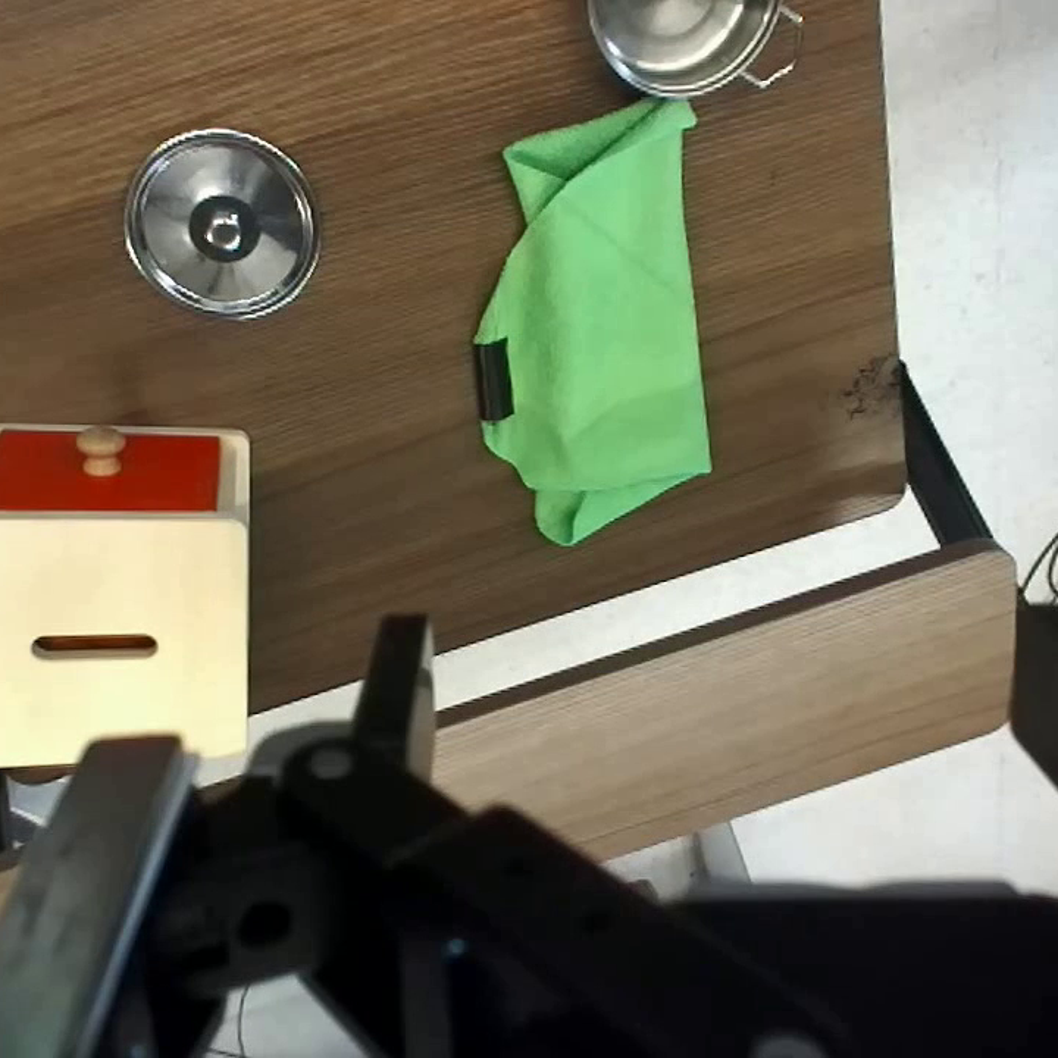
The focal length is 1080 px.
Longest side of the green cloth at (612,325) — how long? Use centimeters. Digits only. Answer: 23.3
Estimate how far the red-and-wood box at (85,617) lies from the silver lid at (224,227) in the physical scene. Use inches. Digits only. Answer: 8.4
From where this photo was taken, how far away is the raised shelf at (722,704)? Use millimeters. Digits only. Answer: 611
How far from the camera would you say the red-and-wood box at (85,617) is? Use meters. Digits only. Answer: 0.533
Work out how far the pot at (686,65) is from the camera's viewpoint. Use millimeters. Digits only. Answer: 559
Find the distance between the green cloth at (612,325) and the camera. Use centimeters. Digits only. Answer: 61.0
